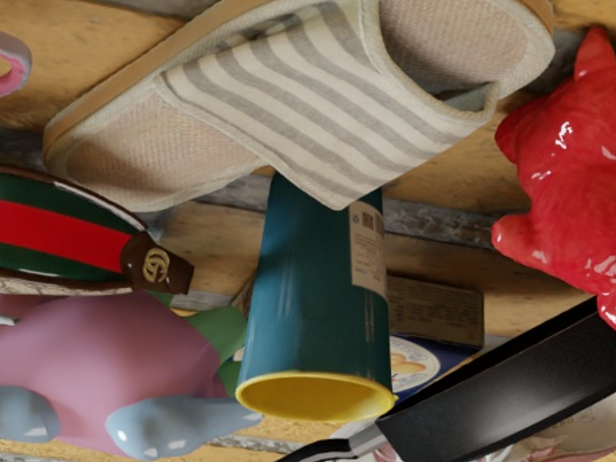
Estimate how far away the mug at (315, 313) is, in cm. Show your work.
Edges: (378, 190), (341, 423)
Real size ≈ 12.0 cm
Size in pixels = √((378 - 341)² + (423 - 190)²) = 236 px
Focal length ≈ 1230 px
Distance from the camera = focal length × real size / size in pixels = 1230 × 12.0 / 236 = 62.5 cm
